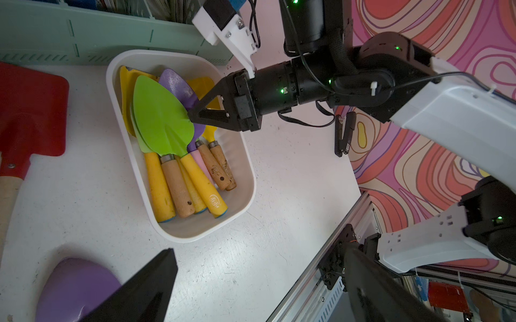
**Do the jaws appear to the left of the purple shovel at 72,287?**
no

**Would you say the storage box at 195,237 or the green shovel at 161,117 is closer to the gripper's fingertips?**
storage box

**To bring the green shovel at 161,117 over to the purple shovel at 72,287, does the robot need to move it down or up in the image?**
down

